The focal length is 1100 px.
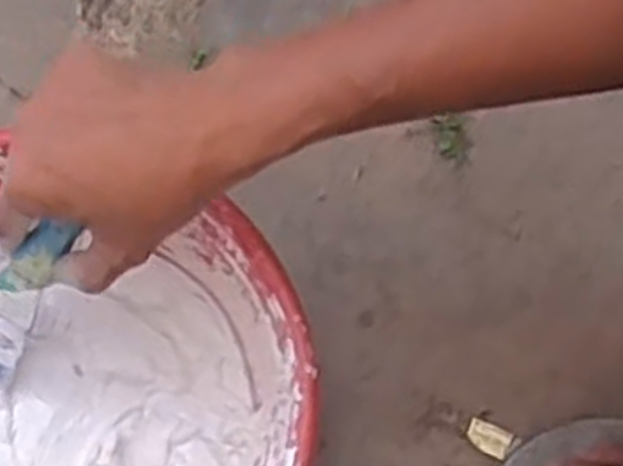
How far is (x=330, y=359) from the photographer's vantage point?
24.29 inches

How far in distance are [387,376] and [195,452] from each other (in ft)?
0.382

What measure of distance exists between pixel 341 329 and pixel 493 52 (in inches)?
9.63

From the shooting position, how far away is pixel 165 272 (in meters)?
0.595

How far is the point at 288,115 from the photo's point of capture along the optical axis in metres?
0.420

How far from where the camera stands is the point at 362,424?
0.609m

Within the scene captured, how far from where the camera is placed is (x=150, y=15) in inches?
26.09

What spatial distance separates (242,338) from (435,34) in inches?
8.82

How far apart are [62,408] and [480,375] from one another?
0.763 ft

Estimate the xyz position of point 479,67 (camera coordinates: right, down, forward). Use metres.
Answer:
(0.062, -0.062, 0.419)

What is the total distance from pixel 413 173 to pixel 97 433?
237mm

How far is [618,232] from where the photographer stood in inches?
25.80

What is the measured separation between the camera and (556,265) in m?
0.643

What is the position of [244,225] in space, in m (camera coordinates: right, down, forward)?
(-0.033, -0.004, 0.532)

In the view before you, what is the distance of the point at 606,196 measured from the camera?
2.180 ft

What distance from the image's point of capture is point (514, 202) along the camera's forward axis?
655 millimetres

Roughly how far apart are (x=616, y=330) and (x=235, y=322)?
218 millimetres

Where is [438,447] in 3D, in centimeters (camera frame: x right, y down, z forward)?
(7.0, 11.9, 61.2)
